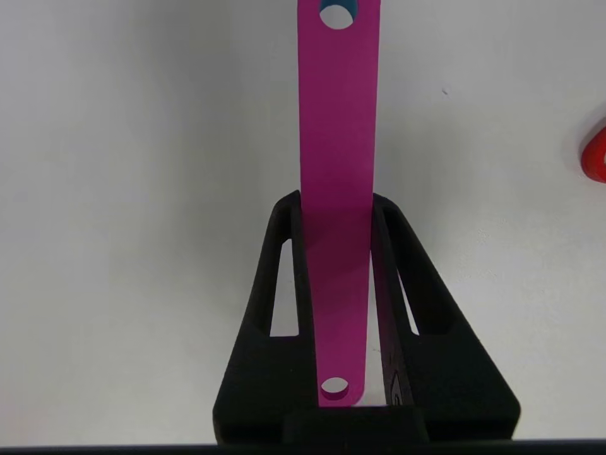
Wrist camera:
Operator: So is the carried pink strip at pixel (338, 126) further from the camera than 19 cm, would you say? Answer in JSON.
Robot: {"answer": false}
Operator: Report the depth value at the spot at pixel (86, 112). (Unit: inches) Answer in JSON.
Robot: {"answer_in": 6.6}
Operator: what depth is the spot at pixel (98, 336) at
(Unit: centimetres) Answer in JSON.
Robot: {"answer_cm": 18.8}
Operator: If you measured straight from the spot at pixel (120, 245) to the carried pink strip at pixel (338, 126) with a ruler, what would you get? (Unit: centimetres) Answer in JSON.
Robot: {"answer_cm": 11.5}
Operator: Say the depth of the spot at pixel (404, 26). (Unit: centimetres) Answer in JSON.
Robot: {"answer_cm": 14.7}
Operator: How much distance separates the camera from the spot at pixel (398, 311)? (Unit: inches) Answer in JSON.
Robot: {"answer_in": 3.4}
